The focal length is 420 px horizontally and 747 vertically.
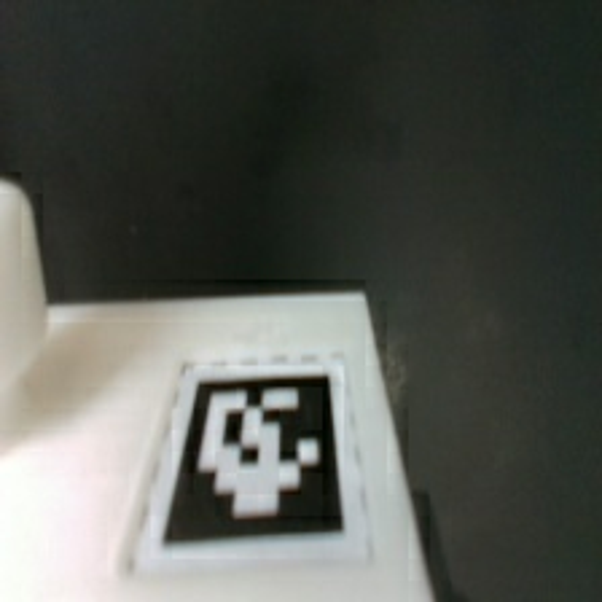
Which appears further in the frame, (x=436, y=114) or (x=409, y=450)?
(x=409, y=450)

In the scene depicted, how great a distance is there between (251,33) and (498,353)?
0.09 meters

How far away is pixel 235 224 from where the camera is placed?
0.403 ft

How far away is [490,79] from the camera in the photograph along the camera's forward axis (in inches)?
4.50

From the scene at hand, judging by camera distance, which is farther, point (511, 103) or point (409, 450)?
point (409, 450)

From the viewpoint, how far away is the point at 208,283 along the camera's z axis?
12.7 cm

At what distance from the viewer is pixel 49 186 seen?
0.393ft

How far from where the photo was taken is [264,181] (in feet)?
0.39

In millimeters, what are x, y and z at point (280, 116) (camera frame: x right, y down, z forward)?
(-7, -28, 116)

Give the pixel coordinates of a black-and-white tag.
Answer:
[259,452]

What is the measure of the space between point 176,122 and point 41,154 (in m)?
0.04

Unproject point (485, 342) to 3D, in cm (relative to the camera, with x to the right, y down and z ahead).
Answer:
(5.6, 0.8, 13.3)

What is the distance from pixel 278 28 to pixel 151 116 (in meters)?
0.04

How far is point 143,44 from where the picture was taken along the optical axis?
0.11 metres

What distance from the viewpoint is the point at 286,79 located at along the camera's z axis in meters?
0.11

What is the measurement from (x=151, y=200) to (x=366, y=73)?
0.06m

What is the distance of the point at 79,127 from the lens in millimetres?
116
